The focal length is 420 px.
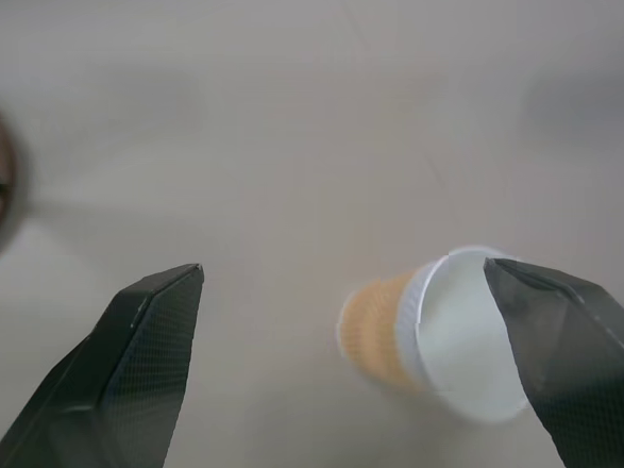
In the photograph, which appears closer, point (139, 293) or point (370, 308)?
point (139, 293)

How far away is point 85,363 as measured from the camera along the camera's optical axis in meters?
0.061

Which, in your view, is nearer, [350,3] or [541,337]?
[541,337]

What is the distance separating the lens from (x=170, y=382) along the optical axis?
7.9 cm

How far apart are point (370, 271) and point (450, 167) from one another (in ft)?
0.370

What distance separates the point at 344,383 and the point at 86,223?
162 millimetres

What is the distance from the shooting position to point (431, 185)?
30.7 cm

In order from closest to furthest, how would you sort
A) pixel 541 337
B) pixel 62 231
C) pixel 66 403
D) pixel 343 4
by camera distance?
pixel 66 403 < pixel 541 337 < pixel 62 231 < pixel 343 4

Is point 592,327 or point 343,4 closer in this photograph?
point 592,327

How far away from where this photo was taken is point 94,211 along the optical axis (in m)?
0.199

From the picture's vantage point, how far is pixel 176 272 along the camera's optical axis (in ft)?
0.297

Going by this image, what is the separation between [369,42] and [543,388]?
27.9 centimetres

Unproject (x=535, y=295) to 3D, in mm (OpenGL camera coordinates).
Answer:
(43, -12, -82)

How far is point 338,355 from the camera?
24.5cm

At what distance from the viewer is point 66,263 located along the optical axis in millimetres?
190

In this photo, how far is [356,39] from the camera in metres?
0.296

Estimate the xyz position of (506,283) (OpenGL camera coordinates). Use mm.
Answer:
(43, -11, -93)

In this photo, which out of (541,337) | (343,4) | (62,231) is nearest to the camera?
(541,337)

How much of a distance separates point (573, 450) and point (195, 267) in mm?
83

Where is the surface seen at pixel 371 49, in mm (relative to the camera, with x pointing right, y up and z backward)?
(43, 132, -301)

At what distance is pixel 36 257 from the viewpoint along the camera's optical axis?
186 mm

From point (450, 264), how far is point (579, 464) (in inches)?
4.68
